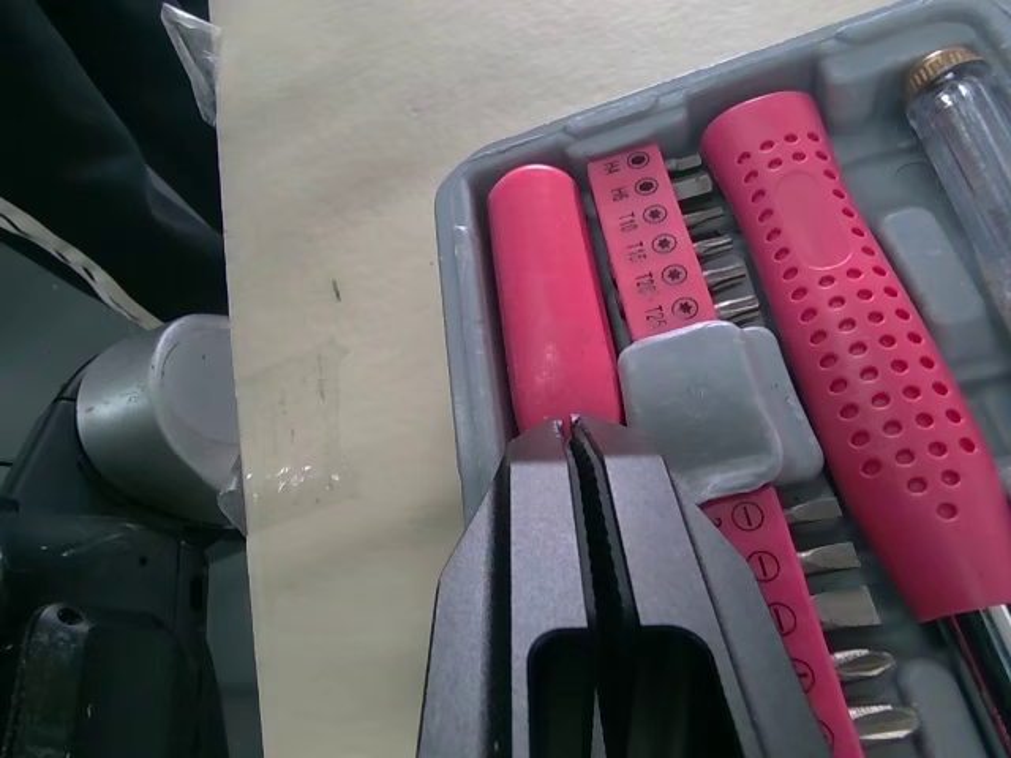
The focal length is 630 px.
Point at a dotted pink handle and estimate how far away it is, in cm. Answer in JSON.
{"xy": [839, 316], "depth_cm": 10.6}
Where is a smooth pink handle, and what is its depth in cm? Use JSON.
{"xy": [547, 300], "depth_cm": 12.1}
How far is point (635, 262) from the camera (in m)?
0.123
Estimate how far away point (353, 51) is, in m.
0.209
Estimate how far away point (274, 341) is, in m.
0.169
